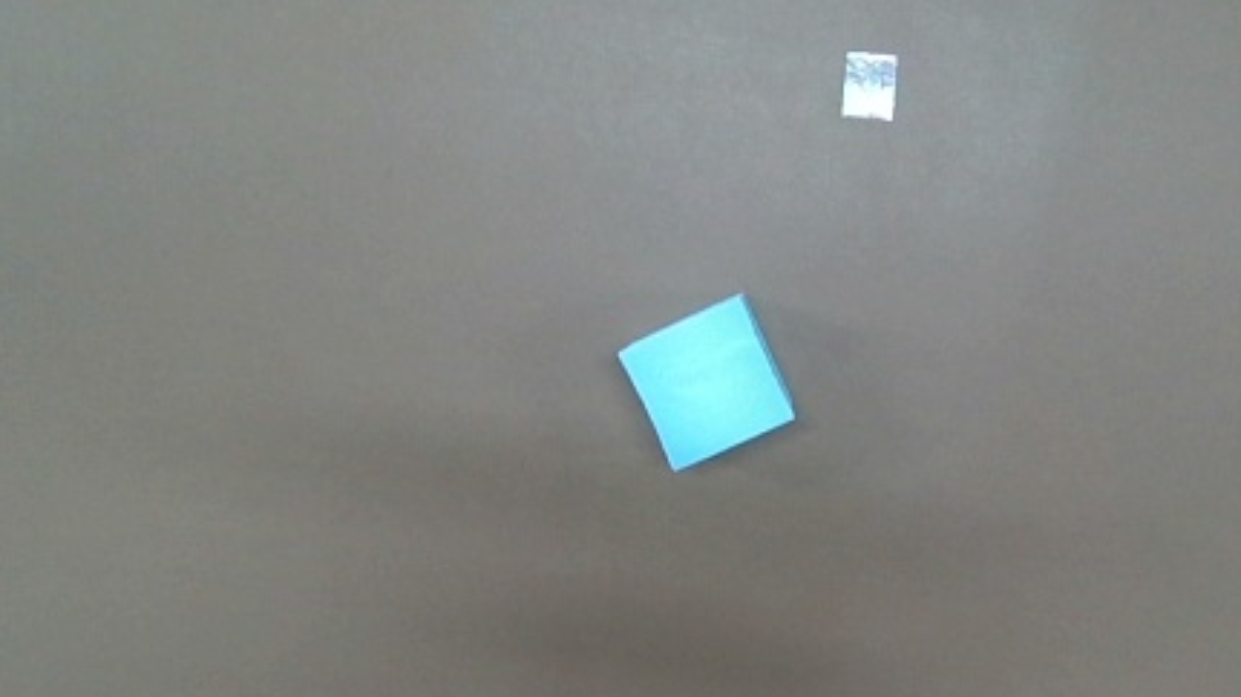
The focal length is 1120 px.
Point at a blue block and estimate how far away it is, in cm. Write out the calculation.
Location: (709, 381)
Opposite edges: (678, 319), (738, 447)
Size in the image = √((738 − 678)² + (447 − 319)²) = 141 px
Real size ≈ 6.4 cm
Depth = focal length × real size ÷ size in the image = 1120 × 6.4 ÷ 141 = 50.8 cm
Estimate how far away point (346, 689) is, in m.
0.59
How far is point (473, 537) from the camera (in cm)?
57.5
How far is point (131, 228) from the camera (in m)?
0.55
